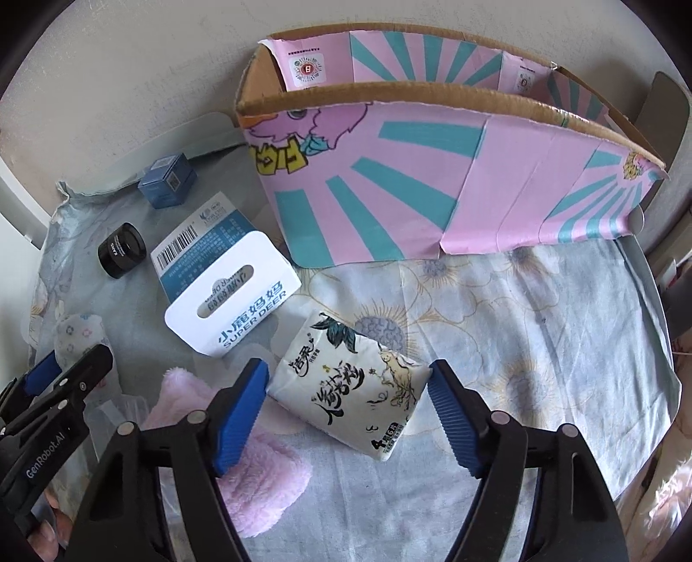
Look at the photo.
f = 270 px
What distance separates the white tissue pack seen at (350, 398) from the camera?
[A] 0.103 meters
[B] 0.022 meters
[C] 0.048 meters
A
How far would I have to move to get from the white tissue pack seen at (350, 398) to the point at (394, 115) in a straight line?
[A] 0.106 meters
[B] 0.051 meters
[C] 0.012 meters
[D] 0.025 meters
A
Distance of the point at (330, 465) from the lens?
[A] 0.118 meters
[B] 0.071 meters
A
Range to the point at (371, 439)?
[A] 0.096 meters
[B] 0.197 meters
A
